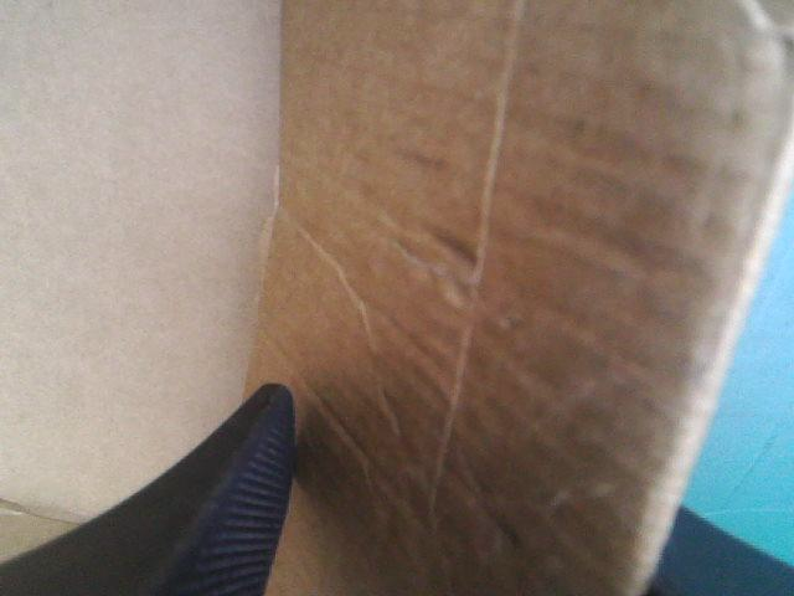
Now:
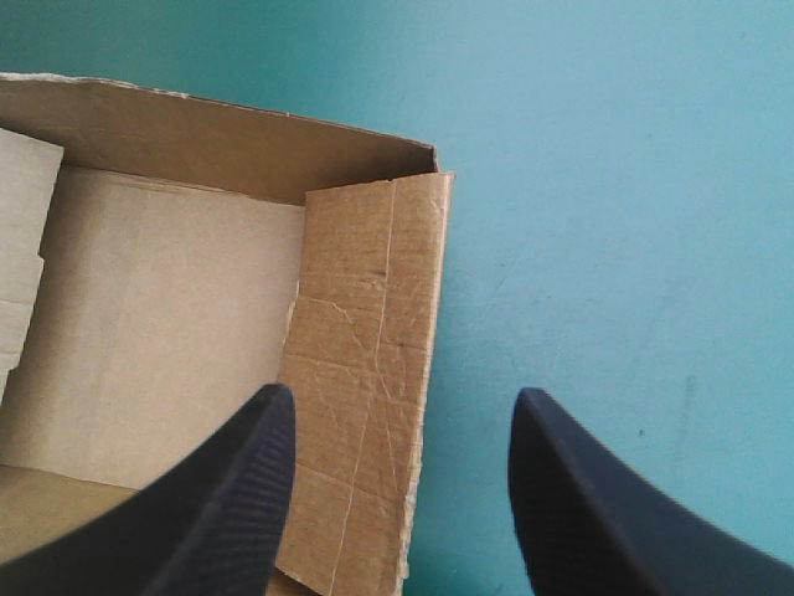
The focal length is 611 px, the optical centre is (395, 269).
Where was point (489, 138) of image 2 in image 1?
out of view
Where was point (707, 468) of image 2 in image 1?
out of view
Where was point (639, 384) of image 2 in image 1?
out of view
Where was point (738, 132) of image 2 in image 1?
out of view
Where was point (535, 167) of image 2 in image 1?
out of view
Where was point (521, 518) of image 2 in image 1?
on the gripper
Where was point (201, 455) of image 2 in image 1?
on the gripper
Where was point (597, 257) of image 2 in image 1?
out of view
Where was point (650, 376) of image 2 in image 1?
out of view
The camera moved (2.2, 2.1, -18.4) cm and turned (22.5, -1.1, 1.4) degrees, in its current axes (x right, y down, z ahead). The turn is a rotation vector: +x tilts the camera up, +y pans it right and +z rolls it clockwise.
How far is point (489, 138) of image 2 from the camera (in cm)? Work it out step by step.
Same point in image 1: out of view, so can't triangulate
Depth by eye ≈ 36.6 cm
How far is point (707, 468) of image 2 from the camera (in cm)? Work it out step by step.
Same point in image 1: out of view, so can't triangulate
Depth by eye ≈ 32.8 cm
